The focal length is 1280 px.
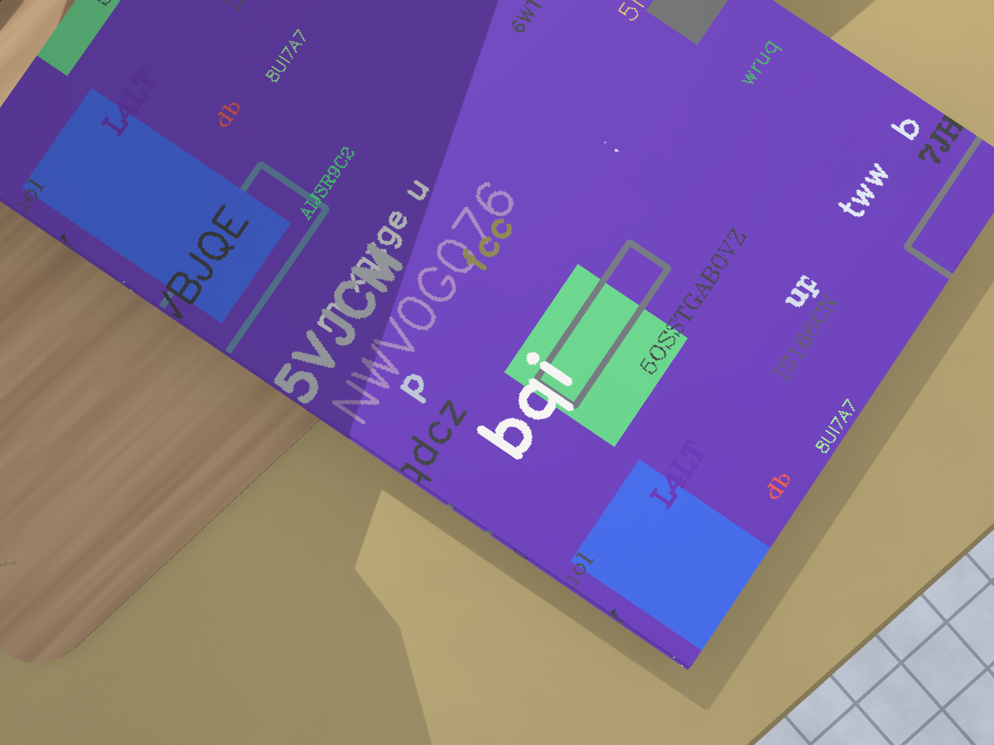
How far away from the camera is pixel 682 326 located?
0.33 meters

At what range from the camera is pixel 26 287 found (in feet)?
1.14

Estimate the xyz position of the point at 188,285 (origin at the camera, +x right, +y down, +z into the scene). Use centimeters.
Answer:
(-8.0, -2.3, 33.1)

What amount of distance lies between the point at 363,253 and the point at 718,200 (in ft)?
0.30

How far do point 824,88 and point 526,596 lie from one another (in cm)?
15.5

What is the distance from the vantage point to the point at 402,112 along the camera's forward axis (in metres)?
0.33

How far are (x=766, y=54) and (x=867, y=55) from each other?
0.04 m

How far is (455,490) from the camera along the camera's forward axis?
32.8 centimetres

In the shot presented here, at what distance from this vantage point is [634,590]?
32.7cm

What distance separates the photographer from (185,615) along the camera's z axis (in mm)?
346

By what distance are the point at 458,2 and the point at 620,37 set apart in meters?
0.04

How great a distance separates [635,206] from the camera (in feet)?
1.09

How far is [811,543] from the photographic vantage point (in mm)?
347

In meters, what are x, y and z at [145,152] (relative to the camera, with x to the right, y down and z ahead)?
(-0.091, -0.057, 0.332)

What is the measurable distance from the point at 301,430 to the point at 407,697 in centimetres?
7.8

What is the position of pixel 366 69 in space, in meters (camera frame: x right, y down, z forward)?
(-0.034, -0.079, 0.333)

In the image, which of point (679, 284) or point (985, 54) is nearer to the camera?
point (679, 284)

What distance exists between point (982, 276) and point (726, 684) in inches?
5.18

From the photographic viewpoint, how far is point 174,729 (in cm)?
34.5
